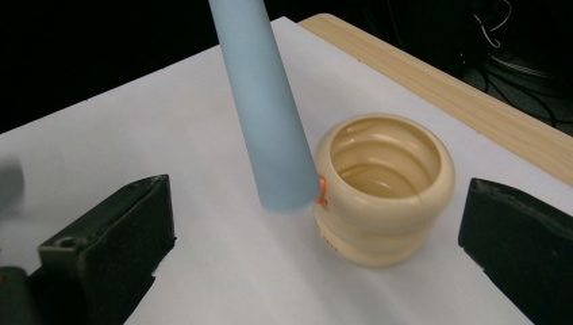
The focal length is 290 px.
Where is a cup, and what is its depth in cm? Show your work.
Pixel: (383, 159)
Edge pixels: (382, 265), (386, 114)
Span in pixels = sqrt((386 - 382)^2 + (265 - 114)^2) = 151 px
Actual span ≈ 12.4 cm
Distance = focal length * actual span / span in pixels = 290 * 12.4 / 151 = 23.8 cm
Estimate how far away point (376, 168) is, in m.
0.27
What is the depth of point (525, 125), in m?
0.37
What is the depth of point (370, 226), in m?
0.20
